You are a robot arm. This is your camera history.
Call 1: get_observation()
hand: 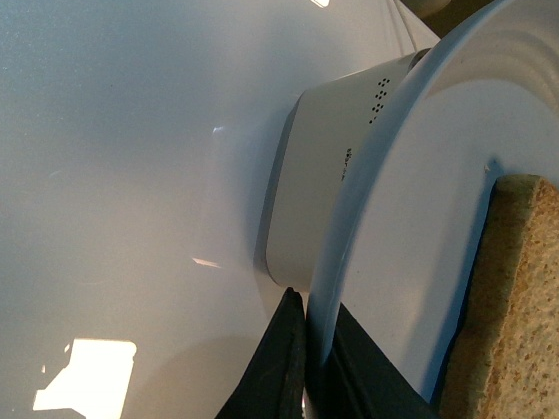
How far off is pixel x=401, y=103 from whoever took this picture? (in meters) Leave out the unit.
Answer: 0.087
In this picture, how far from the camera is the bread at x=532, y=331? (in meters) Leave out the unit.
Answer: 0.139
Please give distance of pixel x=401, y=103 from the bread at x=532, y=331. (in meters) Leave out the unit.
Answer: 0.104
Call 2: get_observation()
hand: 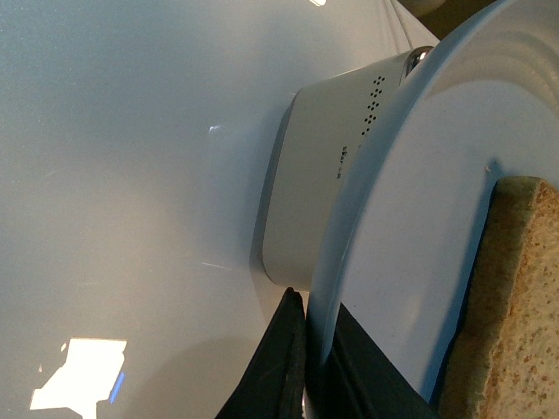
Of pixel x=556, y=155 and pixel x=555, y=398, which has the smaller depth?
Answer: pixel x=555, y=398
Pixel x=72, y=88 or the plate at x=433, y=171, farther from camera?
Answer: pixel x=72, y=88
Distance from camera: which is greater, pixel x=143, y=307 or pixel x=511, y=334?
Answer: pixel x=143, y=307
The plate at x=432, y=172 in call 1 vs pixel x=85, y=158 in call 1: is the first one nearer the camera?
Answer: yes
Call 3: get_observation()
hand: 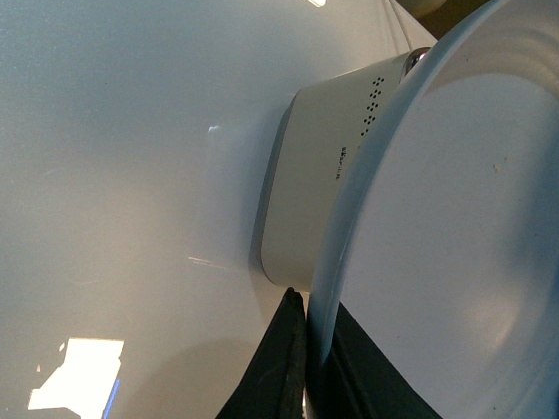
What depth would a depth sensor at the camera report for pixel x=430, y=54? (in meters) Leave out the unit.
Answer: 0.090
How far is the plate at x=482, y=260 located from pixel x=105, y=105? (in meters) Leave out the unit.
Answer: 0.336
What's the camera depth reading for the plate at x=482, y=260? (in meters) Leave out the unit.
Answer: 0.154
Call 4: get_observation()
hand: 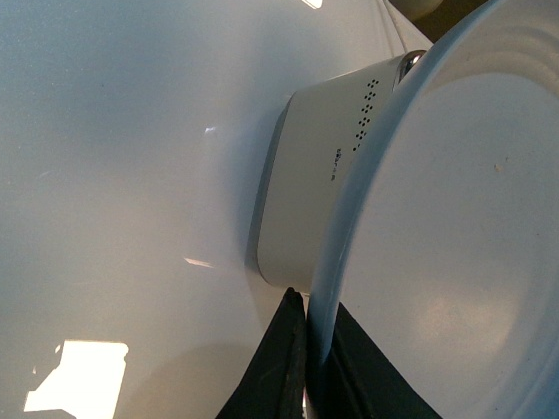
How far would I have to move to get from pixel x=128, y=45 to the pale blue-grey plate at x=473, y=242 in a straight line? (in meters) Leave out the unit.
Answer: 0.362
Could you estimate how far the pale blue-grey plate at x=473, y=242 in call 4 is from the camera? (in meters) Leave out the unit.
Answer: 0.148
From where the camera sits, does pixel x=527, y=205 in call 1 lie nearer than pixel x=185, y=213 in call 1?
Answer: yes
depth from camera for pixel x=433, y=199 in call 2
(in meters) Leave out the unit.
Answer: 0.129
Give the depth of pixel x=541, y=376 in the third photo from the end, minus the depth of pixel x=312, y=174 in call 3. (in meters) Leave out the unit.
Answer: -0.262
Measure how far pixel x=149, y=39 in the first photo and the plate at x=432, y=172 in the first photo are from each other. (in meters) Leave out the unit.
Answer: 0.348
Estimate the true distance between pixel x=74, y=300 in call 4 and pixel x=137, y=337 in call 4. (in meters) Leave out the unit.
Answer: 0.070
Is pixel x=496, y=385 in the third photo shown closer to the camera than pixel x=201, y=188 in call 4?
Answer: yes
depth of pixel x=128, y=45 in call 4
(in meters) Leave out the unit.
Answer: 0.381
